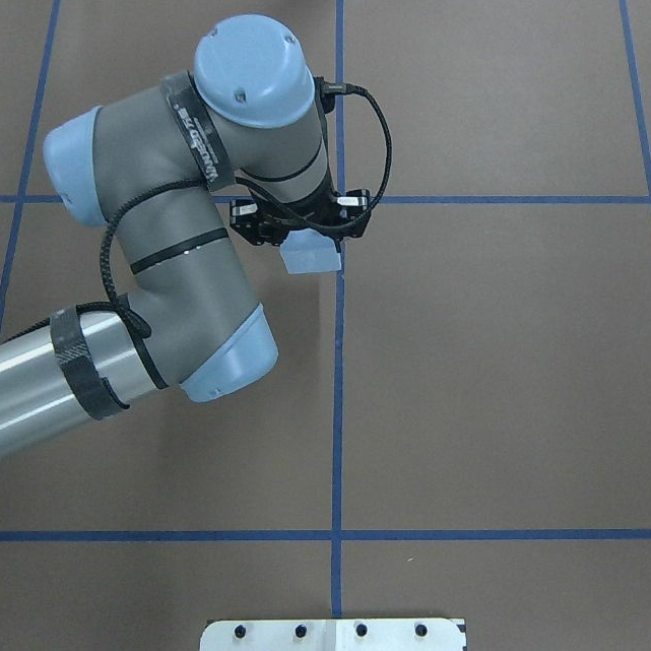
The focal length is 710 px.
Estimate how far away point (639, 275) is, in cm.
86.4
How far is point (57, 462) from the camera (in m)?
0.783
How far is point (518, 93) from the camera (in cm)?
96.2
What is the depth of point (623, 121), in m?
0.942
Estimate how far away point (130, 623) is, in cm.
72.4
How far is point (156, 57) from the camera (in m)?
0.976
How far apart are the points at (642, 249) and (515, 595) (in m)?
0.437
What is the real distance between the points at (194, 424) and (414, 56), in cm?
56.9
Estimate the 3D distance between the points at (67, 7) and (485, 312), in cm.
71.4
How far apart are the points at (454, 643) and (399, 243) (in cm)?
44.6
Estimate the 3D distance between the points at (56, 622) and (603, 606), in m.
0.563
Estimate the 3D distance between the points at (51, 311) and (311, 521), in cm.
39.2
